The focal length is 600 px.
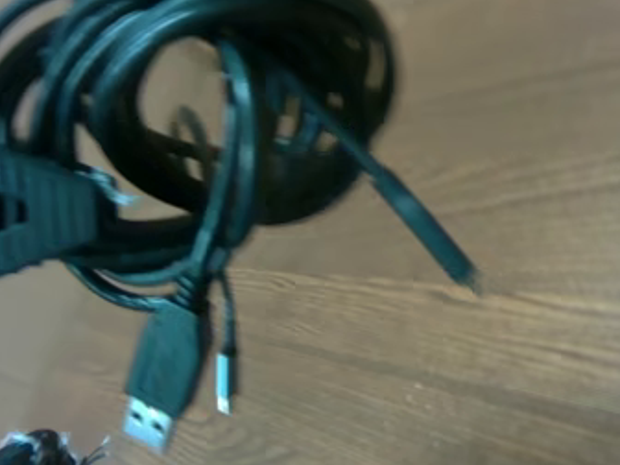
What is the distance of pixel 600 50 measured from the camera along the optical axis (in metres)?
0.483

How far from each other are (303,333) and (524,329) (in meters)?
0.231

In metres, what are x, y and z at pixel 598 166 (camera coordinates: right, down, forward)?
(0.217, -0.049, 0.429)

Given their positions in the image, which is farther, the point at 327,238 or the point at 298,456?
the point at 327,238

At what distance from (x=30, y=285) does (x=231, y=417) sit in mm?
517

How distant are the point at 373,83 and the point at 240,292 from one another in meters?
0.554

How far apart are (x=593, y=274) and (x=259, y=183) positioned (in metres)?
0.323

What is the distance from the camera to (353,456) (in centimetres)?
46.0

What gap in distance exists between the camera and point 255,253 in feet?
2.322

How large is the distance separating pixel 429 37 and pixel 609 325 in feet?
1.401

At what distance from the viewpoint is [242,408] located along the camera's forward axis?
58.6 cm

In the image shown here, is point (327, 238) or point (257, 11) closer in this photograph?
point (257, 11)

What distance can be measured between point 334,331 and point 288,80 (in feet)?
1.387

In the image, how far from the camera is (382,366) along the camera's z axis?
0.484 meters

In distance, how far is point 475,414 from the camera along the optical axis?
0.402 m

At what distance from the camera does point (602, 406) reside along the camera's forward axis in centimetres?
34.3

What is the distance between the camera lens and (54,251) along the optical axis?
0.479 feet

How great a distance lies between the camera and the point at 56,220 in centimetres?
14.5

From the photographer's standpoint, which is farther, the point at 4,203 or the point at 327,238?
the point at 327,238

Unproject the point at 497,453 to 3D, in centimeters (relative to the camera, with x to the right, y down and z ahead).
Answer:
(12.3, 14.4, 37.7)

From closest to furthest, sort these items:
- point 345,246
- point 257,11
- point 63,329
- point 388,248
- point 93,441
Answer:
point 257,11, point 388,248, point 345,246, point 93,441, point 63,329

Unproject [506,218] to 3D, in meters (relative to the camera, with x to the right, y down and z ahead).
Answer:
(0.158, -0.011, 0.467)

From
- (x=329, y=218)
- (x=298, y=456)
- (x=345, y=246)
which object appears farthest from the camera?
(x=329, y=218)
